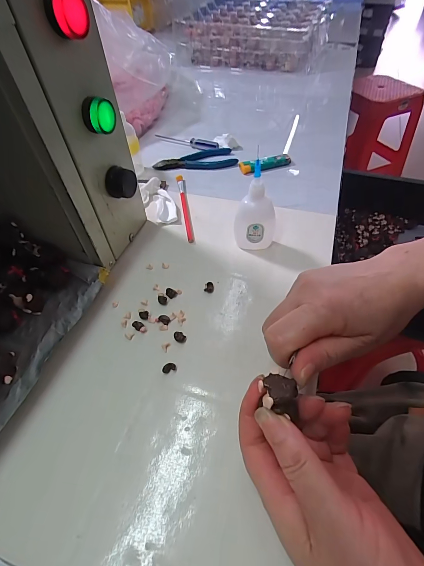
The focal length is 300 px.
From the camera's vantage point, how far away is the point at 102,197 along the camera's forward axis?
29.9 centimetres

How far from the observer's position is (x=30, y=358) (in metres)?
0.256

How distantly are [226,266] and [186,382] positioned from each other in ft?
0.457

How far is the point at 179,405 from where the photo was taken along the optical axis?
0.239 meters

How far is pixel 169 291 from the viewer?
1.022 ft

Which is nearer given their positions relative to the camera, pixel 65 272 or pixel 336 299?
pixel 336 299

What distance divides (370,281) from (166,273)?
0.202 m

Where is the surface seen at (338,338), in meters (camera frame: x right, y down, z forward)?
(0.085, 0.037, 0.200)

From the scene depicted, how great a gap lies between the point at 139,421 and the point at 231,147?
431 millimetres

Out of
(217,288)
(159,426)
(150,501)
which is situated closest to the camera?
(150,501)

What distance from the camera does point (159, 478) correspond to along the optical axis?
0.209 metres

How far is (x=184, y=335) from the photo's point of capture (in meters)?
0.279

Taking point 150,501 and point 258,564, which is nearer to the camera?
point 258,564

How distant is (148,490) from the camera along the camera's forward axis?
0.205 metres

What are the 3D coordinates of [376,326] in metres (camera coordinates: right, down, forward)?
(0.109, 0.029, 0.198)

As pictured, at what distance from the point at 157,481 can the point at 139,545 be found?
0.034m

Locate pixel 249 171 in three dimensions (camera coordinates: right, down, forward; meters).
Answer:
(0.056, -0.169, 0.452)

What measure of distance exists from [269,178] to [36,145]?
0.989 ft

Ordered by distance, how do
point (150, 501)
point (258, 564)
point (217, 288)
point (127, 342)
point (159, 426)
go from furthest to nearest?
point (217, 288) > point (127, 342) > point (159, 426) > point (150, 501) > point (258, 564)

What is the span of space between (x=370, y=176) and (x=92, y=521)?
0.859 m

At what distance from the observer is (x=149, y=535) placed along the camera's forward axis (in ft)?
0.623

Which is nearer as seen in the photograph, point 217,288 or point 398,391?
point 217,288

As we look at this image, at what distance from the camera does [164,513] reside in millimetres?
197
